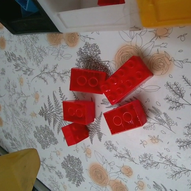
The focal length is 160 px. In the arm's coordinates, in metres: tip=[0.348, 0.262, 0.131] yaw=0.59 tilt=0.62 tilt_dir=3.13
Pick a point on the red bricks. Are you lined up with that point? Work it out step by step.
Red bricks: pixel (124, 117)
Going straight down, the gripper lands at: (162, 114)
Gap right in the picture ≈ -0.042 m
Gap up in the picture ≈ -0.003 m
Picture right, in the arm's axes = (cos(yaw), sin(yaw)) = (cos(0.59), sin(0.59)) = (0.831, 0.556)
Picture up, in the arm's axes = (-sin(yaw), cos(yaw)) = (-0.556, 0.831)
Move = gap right · picture right + gap up · picture up = -0.042 · (0.831, 0.556) + (-0.003) · (-0.556, 0.831) = (-0.033, -0.026) m
Target = tip + move = (0.348, 0.262) + (-0.033, -0.026) = (0.315, 0.236) m
Length of the move = √((-0.033)² + (-0.026)²) = 0.042 m
Lined up (within 0.02 m)? 0.042 ≥ 0.02, so no
